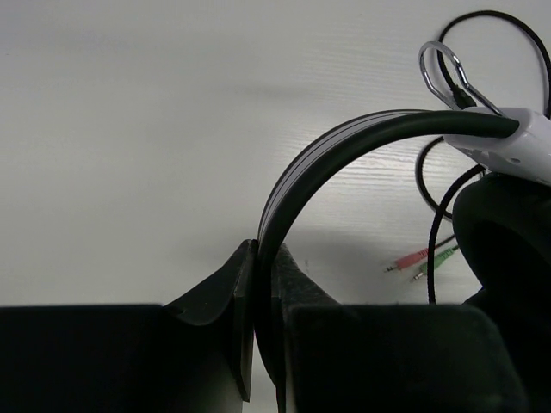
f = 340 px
What is the depth value of the point at 300,58? A rough figure will do. Say it as you would aloud.
Answer:
Thirty centimetres.
Depth estimate for the point at 195,299, please. A rough figure will do. Say it as you would aloud.
Answer:
Eight centimetres.
Could you work out the distance between the point at 165,230 and the point at 269,269? A rough figure will do. Say it as you would aloud.
Answer:
Nineteen centimetres.
Find the depth of the point at 81,207. A rough figure will do. Say it as you would aloud.
Answer:
Twenty-eight centimetres.
Depth of the point at 165,230 from the viewer? A rough figure will do. Say it as you would aloud.
Answer:
Twenty-eight centimetres.
Is the point at 406,187 nearer than 22 centimetres to the camera or not?
Answer:
No.
Could you estimate how far the point at 269,269 is from the camera? A rough figure will do. Say it as you would aloud.
Answer:
Twelve centimetres.
Checking: how far is the point at 221,369 from my camera right now? A rough figure will do. Say it as you would aloud.
Answer:
Six centimetres.
